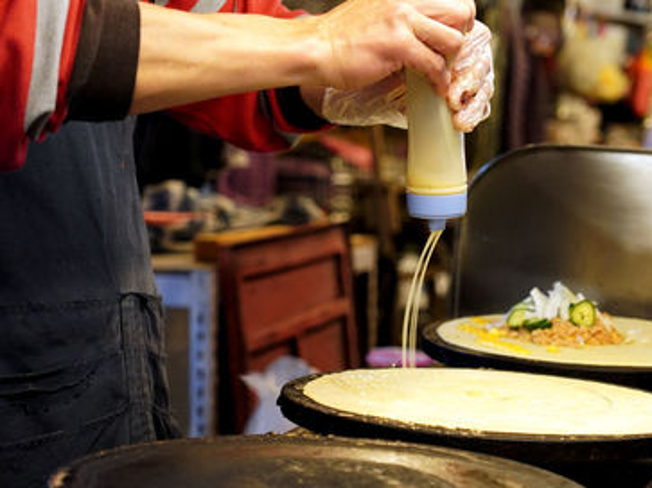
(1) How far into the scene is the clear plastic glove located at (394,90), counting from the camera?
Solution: 6ft
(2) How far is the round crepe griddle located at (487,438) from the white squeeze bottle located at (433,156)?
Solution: 1ft
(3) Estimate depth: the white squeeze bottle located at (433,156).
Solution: 5ft
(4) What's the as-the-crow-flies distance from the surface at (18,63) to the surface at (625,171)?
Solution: 4ft
